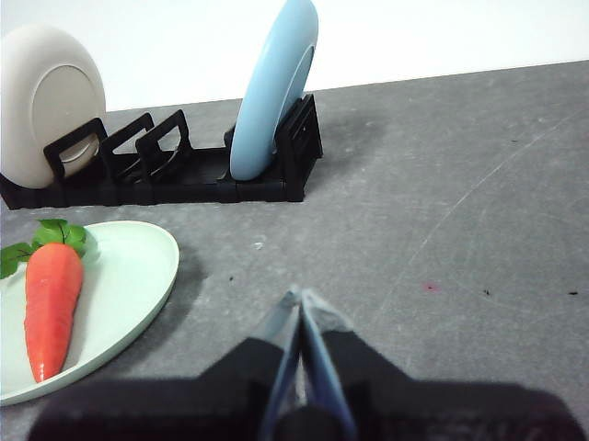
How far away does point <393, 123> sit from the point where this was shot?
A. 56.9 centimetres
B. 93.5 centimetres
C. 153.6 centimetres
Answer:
A
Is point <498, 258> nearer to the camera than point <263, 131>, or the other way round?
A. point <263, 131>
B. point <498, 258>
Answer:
B
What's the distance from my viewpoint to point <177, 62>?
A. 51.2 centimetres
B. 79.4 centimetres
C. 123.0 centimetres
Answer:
B
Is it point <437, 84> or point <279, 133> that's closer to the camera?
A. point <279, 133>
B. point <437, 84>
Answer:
A
